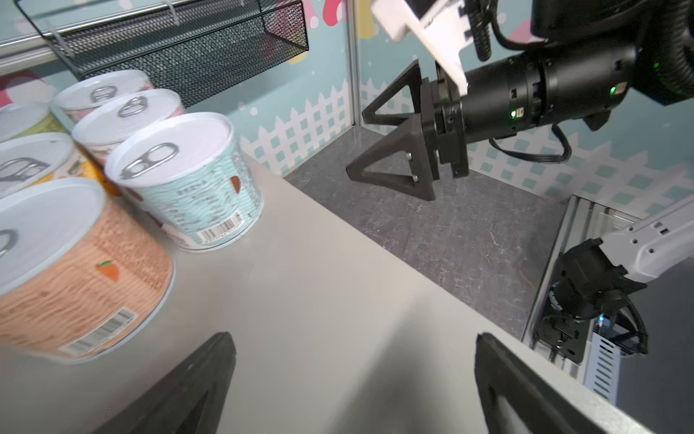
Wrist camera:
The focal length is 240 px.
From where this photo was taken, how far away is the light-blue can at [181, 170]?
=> 5.5 inches
